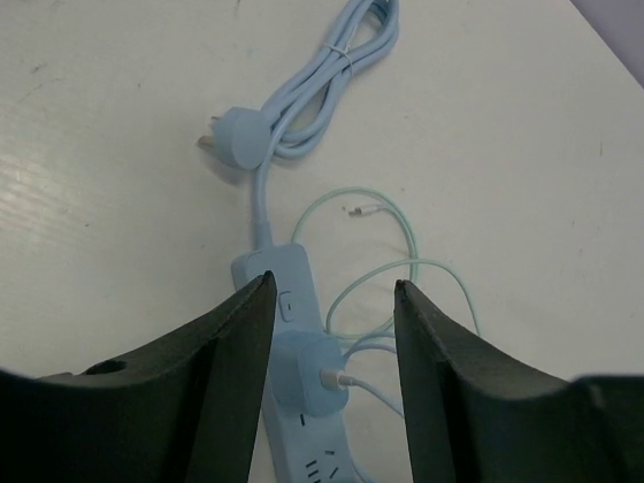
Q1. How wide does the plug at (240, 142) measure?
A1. About 3.6 centimetres, judging by the image.

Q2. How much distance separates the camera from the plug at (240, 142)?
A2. Estimated at 26.8 centimetres.

